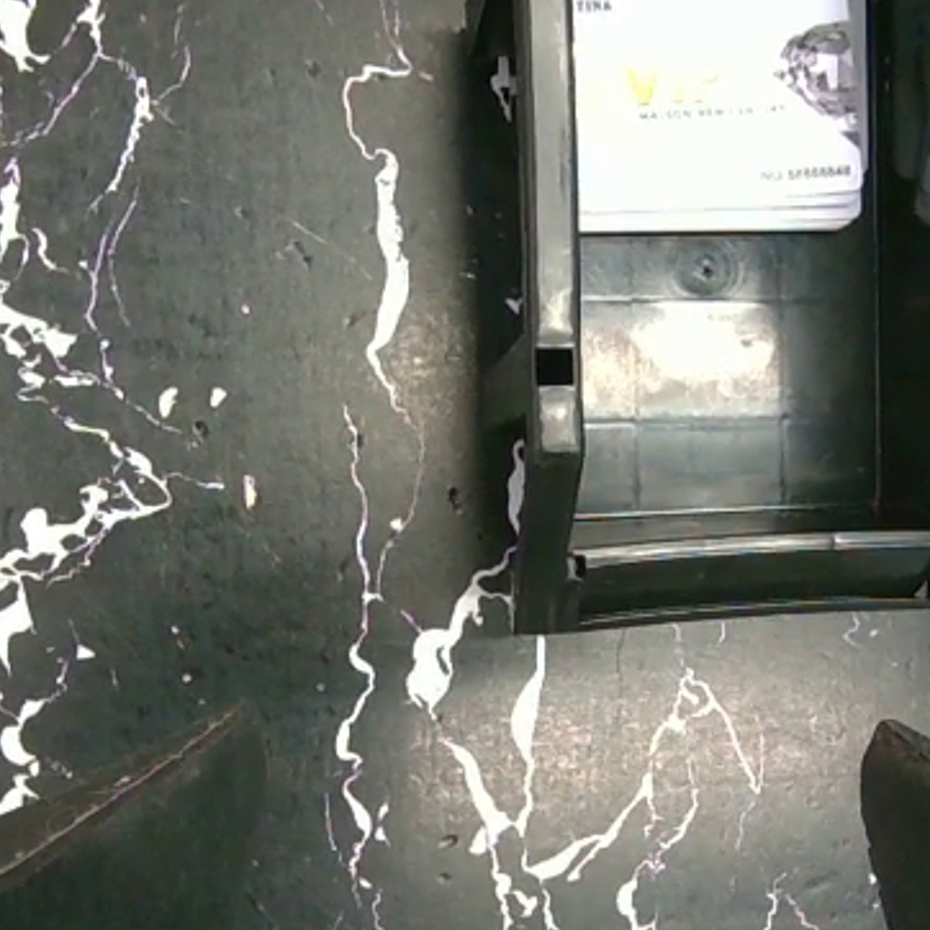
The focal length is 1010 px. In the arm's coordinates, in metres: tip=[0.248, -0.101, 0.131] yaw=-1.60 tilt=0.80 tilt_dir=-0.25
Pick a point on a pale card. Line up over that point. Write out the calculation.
Pale card: pixel (720, 101)
Where the gripper would land: (473, 637)
Error right in the image ≈ 0.061 m
Error up in the image ≈ 0.135 m
Image right, in the arm's axes = (cos(yaw), sin(yaw)) = (cos(-1.60), sin(-1.60)) = (-0.029, -1.000)
Image up, in the arm's axes = (-sin(yaw), cos(yaw)) = (1.000, -0.029)
Move = error right × image right + error up × image up = 0.061 × (-0.029, -1.000) + 0.135 × (1.000, -0.029) = (0.133, -0.065) m
Goal = tip + move = (0.248, -0.101) + (0.133, -0.065) = (0.381, -0.166) m
Length of the move = √(0.133² + (-0.065)²) = 0.148 m
Lined up to begin with (within 0.02 m)? 0.148 ≥ 0.02, so no
